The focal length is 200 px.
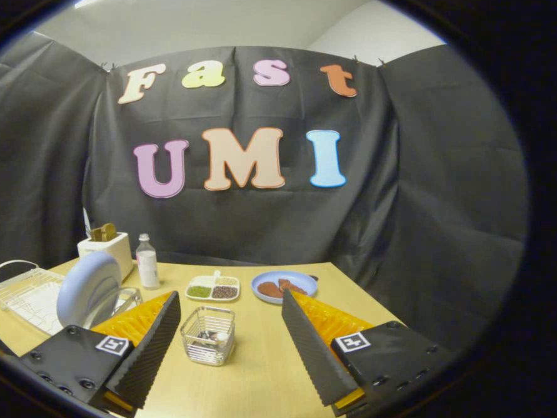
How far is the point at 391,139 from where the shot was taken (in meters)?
0.88

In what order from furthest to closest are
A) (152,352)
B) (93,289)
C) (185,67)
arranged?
1. (185,67)
2. (93,289)
3. (152,352)

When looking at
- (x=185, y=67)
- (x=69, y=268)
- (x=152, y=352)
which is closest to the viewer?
(x=152, y=352)

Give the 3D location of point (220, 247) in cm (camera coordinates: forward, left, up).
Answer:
(90.5, 26.2, -20.5)

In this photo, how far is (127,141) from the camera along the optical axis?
2.595 ft

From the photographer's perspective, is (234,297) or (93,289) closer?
(93,289)

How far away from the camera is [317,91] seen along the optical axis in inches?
34.14

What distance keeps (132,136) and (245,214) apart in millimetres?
758

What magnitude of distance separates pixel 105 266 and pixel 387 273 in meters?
1.11

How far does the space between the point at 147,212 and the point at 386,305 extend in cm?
133.4

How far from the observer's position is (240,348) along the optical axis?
0.31 meters

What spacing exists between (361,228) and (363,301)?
1.566ft

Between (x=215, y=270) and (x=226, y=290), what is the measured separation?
205 mm

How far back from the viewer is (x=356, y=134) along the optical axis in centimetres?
88.8

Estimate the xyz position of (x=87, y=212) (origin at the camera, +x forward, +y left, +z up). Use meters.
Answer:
(0.738, 1.003, -0.013)

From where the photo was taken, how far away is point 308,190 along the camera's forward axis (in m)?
0.90

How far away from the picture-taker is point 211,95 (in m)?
0.82

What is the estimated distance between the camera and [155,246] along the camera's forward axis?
2.863 feet

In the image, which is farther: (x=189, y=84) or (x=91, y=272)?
(x=189, y=84)

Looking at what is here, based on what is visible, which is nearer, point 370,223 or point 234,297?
point 234,297

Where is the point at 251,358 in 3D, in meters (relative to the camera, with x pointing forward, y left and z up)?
(0.280, 0.030, -0.315)

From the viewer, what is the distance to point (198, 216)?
880 millimetres

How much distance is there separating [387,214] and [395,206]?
0.07 m
